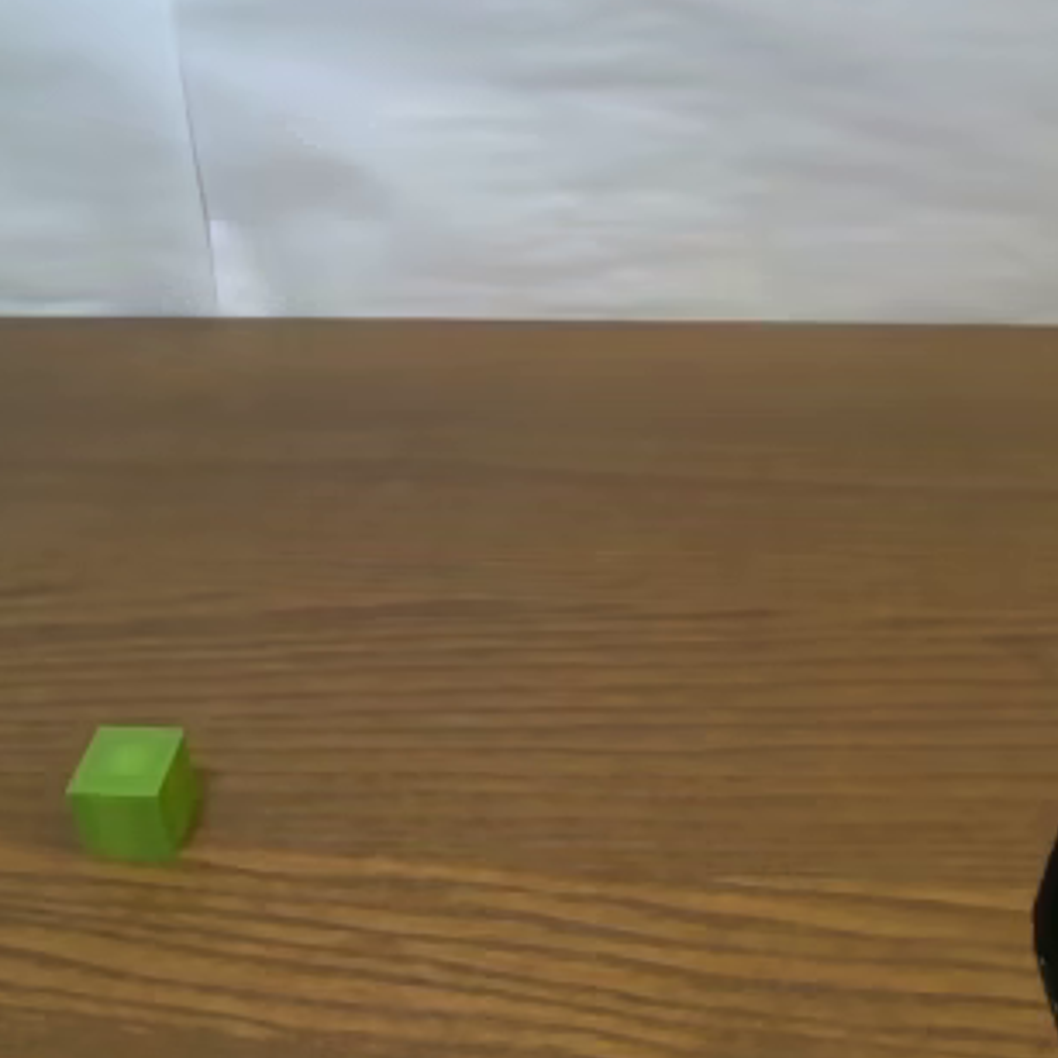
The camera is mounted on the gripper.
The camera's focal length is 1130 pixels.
Would a 2 centimeters slot accommodate the green cube widthwise? Write 1 for yes and 0 for no.
0
How much distance separates the camera from the green cube, in cm? Leave out the unit.
31.0
